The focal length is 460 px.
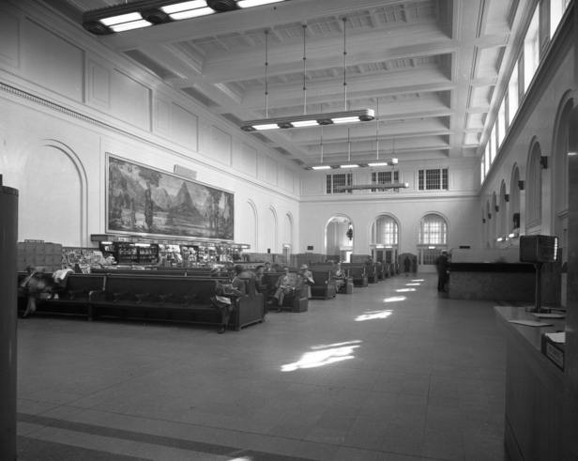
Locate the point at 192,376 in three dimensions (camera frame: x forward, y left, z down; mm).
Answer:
(5160, 1085, 1640)

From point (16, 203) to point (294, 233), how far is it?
3255 centimetres

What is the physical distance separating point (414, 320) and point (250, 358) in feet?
15.0

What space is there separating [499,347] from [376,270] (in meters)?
15.7

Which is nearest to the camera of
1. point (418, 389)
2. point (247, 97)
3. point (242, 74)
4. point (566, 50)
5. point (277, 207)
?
point (418, 389)

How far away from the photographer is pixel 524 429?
269 centimetres

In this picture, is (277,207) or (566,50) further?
(277,207)

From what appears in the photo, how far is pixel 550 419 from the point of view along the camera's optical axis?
2027 mm

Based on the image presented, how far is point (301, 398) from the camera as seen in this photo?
442 cm

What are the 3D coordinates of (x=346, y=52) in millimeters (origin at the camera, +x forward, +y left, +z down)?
(15031, -1896, -5857)

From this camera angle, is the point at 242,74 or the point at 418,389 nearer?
the point at 418,389

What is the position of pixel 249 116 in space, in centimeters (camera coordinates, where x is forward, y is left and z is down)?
(2256, 197, -560)

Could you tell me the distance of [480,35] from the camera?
45.5 ft

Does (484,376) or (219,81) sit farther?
(219,81)

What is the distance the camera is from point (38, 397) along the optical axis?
436cm

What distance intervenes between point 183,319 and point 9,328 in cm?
645

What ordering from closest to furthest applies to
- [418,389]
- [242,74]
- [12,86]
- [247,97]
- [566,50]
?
1. [418,389]
2. [566,50]
3. [12,86]
4. [242,74]
5. [247,97]

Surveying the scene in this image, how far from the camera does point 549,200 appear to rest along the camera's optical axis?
1016 cm

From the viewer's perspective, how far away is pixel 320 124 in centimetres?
1448

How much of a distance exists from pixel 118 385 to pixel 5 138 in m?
9.75

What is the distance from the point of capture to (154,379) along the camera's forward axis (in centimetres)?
500

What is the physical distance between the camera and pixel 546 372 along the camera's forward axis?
1.99 meters

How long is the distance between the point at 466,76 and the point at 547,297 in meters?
10.5
